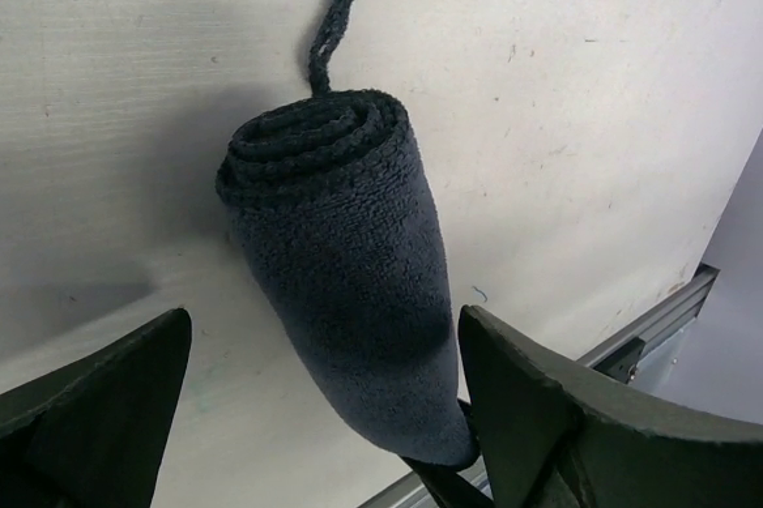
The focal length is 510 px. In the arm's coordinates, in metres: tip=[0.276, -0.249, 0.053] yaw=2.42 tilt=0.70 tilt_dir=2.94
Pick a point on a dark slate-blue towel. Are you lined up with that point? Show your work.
Dark slate-blue towel: pixel (323, 188)
Spot straight below the gripper: (325, 312)
Error right in the image ≈ -0.008 m
Error up in the image ≈ 0.047 m
Image right, in the arm's axes = (cos(yaw), sin(yaw)) = (cos(2.42), sin(2.42)) = (-0.751, 0.661)
Image up, in the arm's axes = (-sin(yaw), cos(yaw)) = (-0.661, -0.751)
Move = error right * image right + error up * image up = -0.008 * (-0.751, 0.661) + 0.047 * (-0.661, -0.751) = (-0.025, -0.041) m
Goal = tip + move = (0.276, -0.249) + (-0.025, -0.041) = (0.251, -0.290) m
Distance to move = sqrt((-0.025)^2 + (-0.041)^2) = 0.048 m
Lined up (within 0.02 m)? 0.048 >= 0.02, so no
